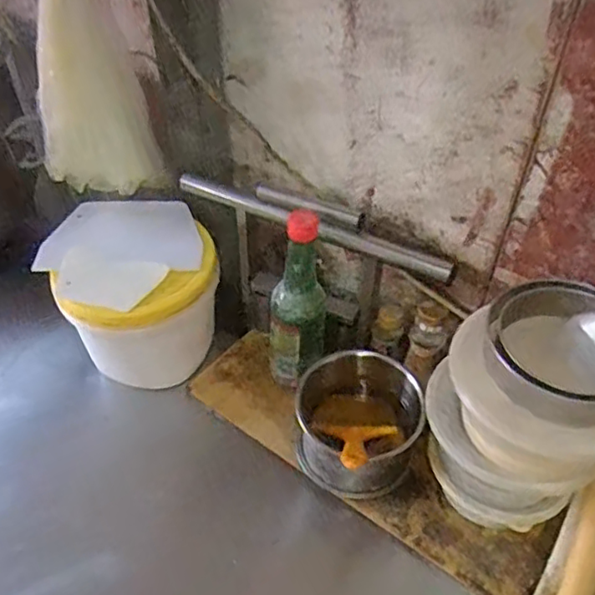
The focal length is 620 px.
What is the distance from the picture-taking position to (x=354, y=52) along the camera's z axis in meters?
0.59

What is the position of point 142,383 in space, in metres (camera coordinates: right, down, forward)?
(-0.201, 0.111, 0.806)

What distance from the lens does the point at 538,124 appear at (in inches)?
20.33

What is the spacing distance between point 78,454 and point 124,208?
31.2 cm

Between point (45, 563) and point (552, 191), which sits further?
point (45, 563)

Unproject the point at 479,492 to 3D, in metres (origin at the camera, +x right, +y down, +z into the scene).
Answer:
(0.176, 0.189, 0.603)

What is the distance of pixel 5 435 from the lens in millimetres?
777

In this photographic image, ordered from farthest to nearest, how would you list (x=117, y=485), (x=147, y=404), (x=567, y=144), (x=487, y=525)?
(x=147, y=404), (x=117, y=485), (x=487, y=525), (x=567, y=144)

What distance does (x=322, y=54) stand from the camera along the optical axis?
2.048ft

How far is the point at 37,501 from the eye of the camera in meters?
0.71

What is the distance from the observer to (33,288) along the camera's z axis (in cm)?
98.6

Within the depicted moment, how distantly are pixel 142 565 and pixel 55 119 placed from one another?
512mm

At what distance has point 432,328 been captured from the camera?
0.70 m

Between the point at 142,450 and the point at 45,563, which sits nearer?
the point at 45,563

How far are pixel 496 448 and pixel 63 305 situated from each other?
47.2 cm

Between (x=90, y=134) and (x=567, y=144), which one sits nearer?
(x=567, y=144)

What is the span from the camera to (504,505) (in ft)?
1.97

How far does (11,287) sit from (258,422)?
472 mm

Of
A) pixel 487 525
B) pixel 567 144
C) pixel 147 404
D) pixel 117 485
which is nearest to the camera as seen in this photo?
pixel 567 144

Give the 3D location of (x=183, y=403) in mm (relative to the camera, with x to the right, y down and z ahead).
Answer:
(-145, 135, 792)

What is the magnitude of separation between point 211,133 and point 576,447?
0.53 m

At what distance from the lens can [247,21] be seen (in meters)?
0.73

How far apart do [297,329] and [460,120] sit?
29.4 cm
